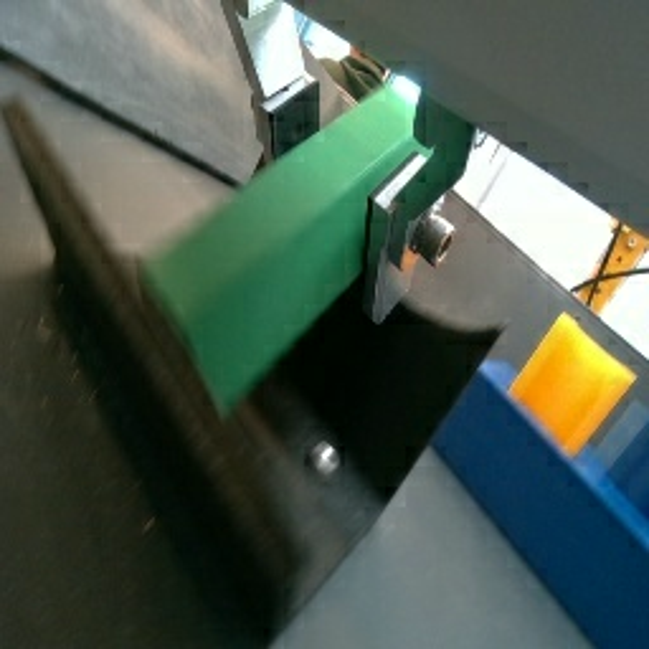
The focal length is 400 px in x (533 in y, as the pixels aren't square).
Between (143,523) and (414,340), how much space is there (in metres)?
0.101

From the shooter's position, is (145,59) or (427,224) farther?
(145,59)

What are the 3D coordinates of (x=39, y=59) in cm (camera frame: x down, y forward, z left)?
(-12.0, 23.7, 16.8)

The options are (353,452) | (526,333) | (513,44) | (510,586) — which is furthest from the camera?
(526,333)

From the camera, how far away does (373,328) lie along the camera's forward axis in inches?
6.18

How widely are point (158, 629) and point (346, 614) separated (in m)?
0.056

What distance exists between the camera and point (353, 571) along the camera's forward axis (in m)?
0.129

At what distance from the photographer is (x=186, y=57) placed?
0.347 m

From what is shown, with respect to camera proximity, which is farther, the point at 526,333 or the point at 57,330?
the point at 526,333

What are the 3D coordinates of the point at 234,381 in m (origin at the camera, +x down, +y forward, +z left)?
(0.012, 0.111, 0.023)

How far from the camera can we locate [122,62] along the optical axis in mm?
289

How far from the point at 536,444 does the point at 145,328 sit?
8.89 inches

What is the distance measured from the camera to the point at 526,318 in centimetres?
51.9

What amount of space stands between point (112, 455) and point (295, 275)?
0.193ft

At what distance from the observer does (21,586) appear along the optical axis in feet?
0.230

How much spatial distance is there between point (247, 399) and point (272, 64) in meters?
0.085

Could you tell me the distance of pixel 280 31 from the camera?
0.125 meters

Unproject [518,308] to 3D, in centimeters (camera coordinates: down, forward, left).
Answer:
(-1.6, 52.4, -26.8)

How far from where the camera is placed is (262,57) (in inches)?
4.85

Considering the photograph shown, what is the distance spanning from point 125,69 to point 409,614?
0.318m

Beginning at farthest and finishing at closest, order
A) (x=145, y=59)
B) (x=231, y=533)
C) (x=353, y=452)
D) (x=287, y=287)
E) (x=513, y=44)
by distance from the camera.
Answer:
(x=145, y=59), (x=353, y=452), (x=287, y=287), (x=231, y=533), (x=513, y=44)

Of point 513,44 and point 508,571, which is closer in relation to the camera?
point 513,44

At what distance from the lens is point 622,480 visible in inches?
11.37
